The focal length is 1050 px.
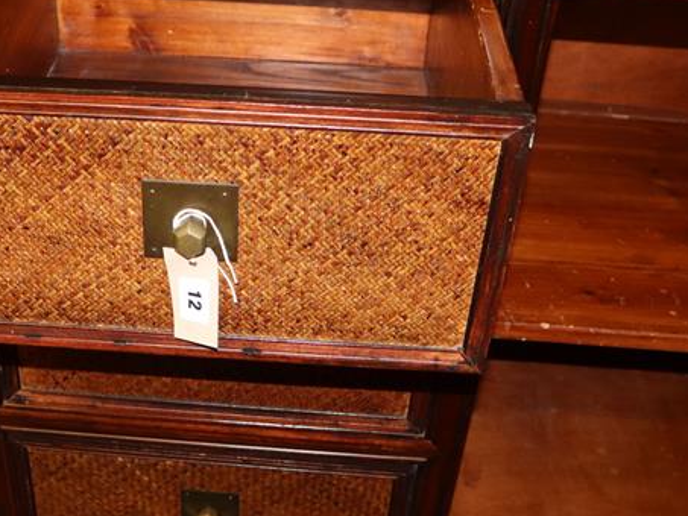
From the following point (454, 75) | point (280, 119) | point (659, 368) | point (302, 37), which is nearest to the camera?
point (280, 119)

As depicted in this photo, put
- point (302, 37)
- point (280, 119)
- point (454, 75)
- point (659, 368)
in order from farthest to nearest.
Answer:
point (659, 368) → point (302, 37) → point (454, 75) → point (280, 119)

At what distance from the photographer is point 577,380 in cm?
145

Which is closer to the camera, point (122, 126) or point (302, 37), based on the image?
point (122, 126)

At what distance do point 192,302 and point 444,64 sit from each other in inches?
16.0

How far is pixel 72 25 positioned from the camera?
1177 mm

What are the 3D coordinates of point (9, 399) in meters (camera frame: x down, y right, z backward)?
(0.14, -0.33, -1.00)

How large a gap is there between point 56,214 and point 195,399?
0.35 metres

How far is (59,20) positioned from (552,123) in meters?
0.58

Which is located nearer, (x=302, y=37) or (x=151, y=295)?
(x=151, y=295)

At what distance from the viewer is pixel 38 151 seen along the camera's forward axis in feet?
2.23

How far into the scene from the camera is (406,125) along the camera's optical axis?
0.67m

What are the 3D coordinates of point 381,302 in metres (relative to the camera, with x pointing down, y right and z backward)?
(0.03, 0.03, -0.76)

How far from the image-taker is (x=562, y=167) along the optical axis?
118cm

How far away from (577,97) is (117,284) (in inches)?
29.2

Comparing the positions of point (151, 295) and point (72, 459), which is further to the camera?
point (72, 459)

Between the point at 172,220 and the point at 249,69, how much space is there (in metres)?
0.50

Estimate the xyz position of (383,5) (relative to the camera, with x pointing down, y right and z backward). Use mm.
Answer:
(-279, 42, -1173)

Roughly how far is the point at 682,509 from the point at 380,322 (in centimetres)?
65

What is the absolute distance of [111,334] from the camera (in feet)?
2.56

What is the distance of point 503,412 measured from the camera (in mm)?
1386

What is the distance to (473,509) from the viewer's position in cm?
123

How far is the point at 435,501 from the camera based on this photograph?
105 centimetres
